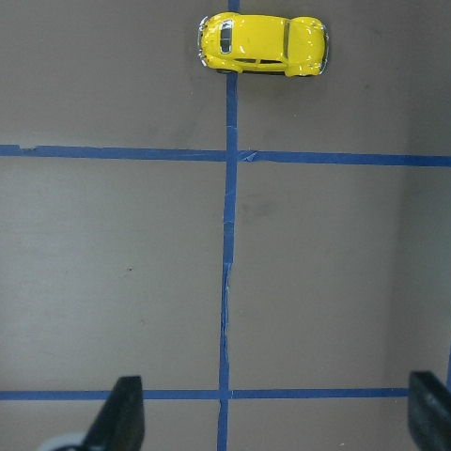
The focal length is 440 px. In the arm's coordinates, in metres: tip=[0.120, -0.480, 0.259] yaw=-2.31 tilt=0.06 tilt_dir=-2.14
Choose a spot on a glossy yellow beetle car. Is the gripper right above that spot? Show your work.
Glossy yellow beetle car: at (237, 42)
Spot straight below the gripper: (236, 258)
Error right in the picture ≈ 0.002 m
Error up in the picture ≈ 0.186 m
Picture right, in the arm's axes = (cos(yaw), sin(yaw)) = (cos(-2.31), sin(-2.31)) = (-0.674, -0.739)
Picture up, in the arm's axes = (-sin(yaw), cos(yaw)) = (0.739, -0.674)
Move = error right × picture right + error up × picture up = 0.002 × (-0.674, -0.739) + 0.186 × (0.739, -0.674) = (0.136, -0.127) m
Target = tip + move = (0.120, -0.480) + (0.136, -0.127) = (0.256, -0.607) m
Distance to move = √(0.136² + (-0.127)²) = 0.186 m
Lined up (within 0.02 m)? 0.186 ≥ 0.02, so no
